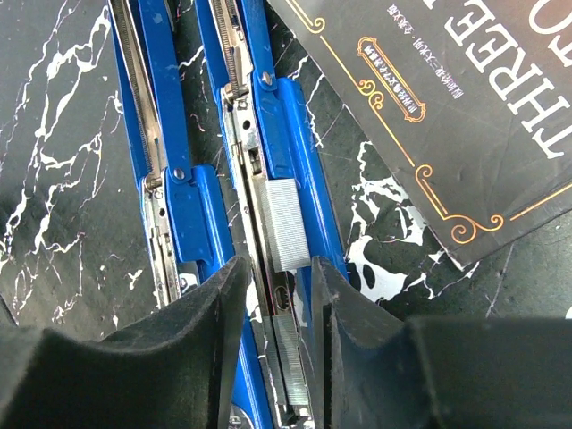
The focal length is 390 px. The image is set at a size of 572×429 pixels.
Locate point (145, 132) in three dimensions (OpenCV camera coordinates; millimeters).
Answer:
(-68, -40, 189)

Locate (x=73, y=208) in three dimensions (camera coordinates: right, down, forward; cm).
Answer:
(-14.3, -0.4, 26.4)

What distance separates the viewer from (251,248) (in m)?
0.156

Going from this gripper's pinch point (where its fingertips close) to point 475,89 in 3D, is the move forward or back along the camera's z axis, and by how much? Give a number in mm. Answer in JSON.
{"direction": "back", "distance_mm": 20}

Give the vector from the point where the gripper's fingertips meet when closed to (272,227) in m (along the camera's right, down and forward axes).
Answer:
(-0.002, -0.014, 0.000)

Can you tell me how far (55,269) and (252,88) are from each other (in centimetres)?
21.3

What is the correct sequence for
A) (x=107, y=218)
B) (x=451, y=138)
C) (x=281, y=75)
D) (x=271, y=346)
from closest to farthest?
(x=451, y=138) → (x=271, y=346) → (x=281, y=75) → (x=107, y=218)

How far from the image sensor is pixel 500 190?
126mm

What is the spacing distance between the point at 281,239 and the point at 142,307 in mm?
127

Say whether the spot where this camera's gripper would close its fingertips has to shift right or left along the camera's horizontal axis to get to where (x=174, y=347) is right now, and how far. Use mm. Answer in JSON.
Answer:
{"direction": "left", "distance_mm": 16}

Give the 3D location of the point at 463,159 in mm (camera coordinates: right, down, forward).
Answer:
(61, -19, 132)

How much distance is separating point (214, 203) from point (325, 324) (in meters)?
0.107

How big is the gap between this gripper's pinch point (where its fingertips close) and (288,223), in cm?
1.6

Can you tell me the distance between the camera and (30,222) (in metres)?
0.293

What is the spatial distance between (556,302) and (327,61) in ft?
0.395

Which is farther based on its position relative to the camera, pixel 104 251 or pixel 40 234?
pixel 40 234

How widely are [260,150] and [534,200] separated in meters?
0.097

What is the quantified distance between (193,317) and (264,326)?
7.5 centimetres

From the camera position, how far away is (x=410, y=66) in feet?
0.455

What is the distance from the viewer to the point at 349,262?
165 millimetres

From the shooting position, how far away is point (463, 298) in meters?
0.142

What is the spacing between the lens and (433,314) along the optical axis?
14.7 cm

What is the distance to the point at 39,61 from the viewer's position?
11.01 inches

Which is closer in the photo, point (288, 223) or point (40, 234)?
point (288, 223)

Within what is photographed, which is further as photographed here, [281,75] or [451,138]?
[281,75]

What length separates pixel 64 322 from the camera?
0.275 m

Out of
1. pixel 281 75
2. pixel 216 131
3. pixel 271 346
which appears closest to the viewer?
pixel 271 346
